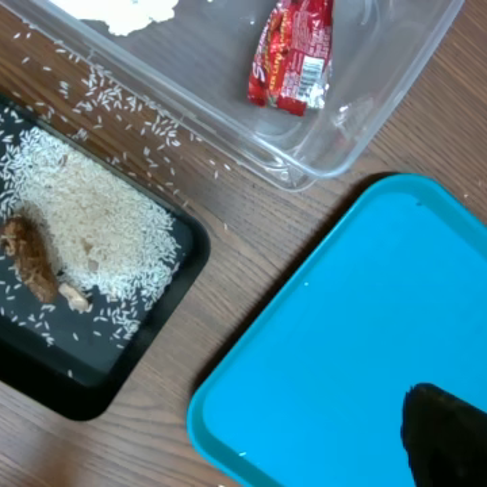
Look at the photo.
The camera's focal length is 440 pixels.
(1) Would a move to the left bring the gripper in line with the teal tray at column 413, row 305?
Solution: nope
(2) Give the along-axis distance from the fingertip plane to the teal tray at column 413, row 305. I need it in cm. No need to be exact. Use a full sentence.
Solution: In the gripper's forward direction, the gap from the tips to the teal tray at column 413, row 305 measures 25 cm.
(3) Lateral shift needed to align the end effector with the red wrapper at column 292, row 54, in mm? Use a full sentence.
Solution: Lining my fingers up with the red wrapper at column 292, row 54 takes a sideways move of 70 mm right.
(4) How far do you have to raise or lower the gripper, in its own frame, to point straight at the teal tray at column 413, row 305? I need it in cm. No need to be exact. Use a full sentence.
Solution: The gripper's vertical error to the teal tray at column 413, row 305, expressed in its own frame, is 14 cm down.
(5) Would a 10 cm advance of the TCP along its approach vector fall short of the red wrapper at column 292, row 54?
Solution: yep
